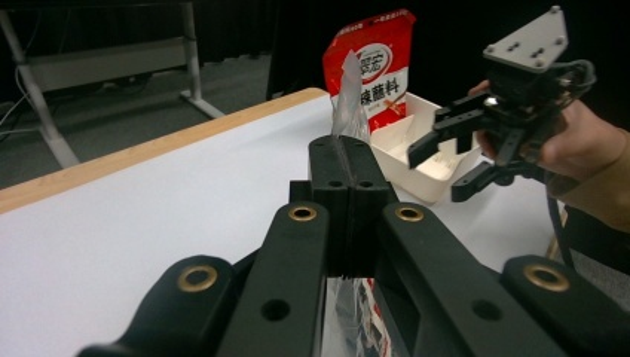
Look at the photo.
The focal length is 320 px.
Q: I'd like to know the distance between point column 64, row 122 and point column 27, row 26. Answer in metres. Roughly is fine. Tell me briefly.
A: ~0.4 metres
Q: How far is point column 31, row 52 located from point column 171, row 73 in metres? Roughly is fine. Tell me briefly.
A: I get 0.9 metres.
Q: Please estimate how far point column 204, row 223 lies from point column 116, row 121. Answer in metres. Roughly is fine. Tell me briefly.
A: Roughly 1.7 metres in a straight line.
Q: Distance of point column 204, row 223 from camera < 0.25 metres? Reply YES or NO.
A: NO.
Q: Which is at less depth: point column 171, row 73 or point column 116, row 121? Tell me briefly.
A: point column 116, row 121
